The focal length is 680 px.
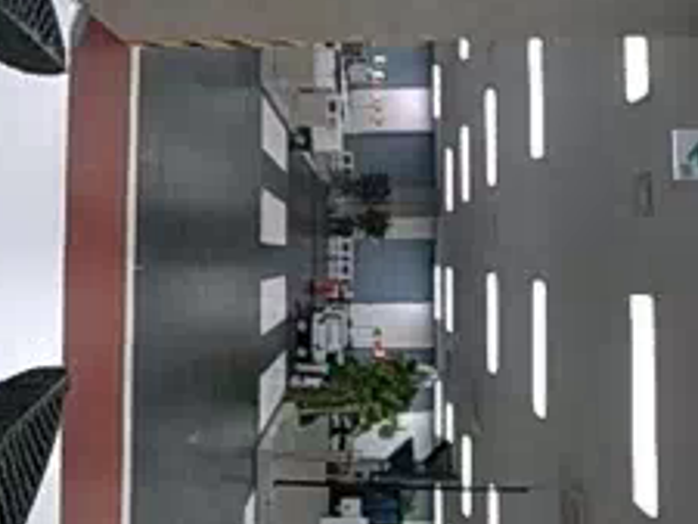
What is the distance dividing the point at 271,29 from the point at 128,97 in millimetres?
840

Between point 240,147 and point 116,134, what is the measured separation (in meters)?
2.796

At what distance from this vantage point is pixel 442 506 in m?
12.897

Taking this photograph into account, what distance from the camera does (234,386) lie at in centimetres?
551.0

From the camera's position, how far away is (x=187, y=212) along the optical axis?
163.08 inches

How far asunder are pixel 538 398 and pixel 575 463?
1.076m

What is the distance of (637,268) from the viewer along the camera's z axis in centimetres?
418.6

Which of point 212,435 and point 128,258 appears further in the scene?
point 212,435

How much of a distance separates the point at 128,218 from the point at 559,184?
13.082 feet

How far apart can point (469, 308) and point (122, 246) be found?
7840 millimetres

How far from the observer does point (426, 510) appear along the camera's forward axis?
12923mm

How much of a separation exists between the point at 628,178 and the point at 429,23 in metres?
2.240

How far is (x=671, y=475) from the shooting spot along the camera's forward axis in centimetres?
376.9

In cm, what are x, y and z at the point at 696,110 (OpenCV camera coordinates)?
(173.0, -76.3, 336.7)

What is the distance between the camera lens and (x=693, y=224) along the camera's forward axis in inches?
135.28

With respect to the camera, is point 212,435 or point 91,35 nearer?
point 91,35

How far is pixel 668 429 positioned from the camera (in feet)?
12.402

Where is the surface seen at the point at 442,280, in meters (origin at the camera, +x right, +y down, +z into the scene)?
(1.521, 0.288, 11.253)

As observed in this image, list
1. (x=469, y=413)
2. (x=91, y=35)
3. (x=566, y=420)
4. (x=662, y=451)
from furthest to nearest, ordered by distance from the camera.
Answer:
(x=469, y=413)
(x=566, y=420)
(x=662, y=451)
(x=91, y=35)

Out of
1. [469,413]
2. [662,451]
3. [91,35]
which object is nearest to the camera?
[91,35]

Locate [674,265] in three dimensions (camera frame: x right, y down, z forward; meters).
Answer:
(1.737, 0.010, 3.665)

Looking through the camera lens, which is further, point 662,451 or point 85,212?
point 662,451

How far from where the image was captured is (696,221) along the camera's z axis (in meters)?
3.410
